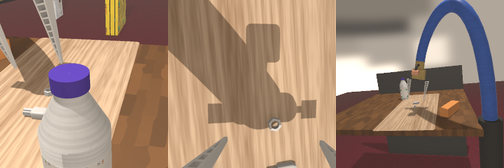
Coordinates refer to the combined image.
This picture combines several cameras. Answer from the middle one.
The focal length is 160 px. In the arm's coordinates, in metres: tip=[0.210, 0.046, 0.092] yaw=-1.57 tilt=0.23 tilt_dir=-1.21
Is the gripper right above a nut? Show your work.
Nut: pixel (277, 127)
Spot straight below the gripper: (264, 125)
Gap right in the image ≈ 0.017 m
Gap up in the image ≈ -0.001 m
Image right, in the arm's axes = (cos(yaw), sin(yaw)) = (cos(-1.57), sin(-1.57)) = (0.001, -1.000)
Image up, in the arm's axes = (-sin(yaw), cos(yaw)) = (1.000, 0.001)
Move = gap right × image right + gap up × image up = 0.017 × (0.001, -1.000) + (-0.001) × (1.000, 0.001) = (-0.001, -0.017) m
New position = tip + move = (0.210, 0.046) + (-0.001, -0.017) = (0.209, 0.029) m
Length of the move = √((-0.001)² + (-0.017)²) = 0.017 m
Lined up (within 0.02 m)? 0.017 < 0.02, so yes
